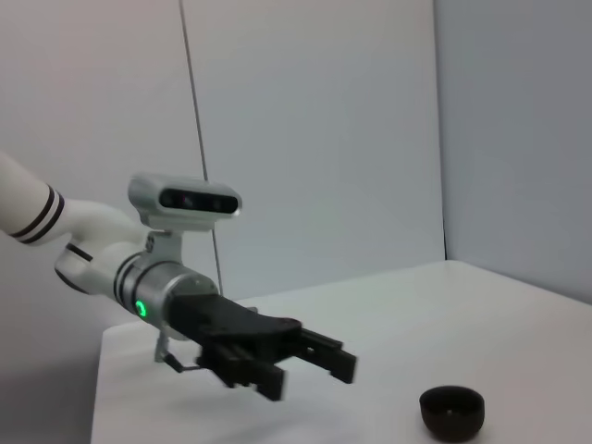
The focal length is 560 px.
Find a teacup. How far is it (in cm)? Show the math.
Location: (452, 412)
Endpoints: (421, 414), (484, 414)
Span in pixels = 484 - 421 = 63 px
True span ≈ 4.8 cm
Distance from the camera = focal length * true span / span in pixels = 560 * 4.8 / 63 = 42.7 cm
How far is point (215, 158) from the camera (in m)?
0.821
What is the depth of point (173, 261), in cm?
52.8
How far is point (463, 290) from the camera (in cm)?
81.4
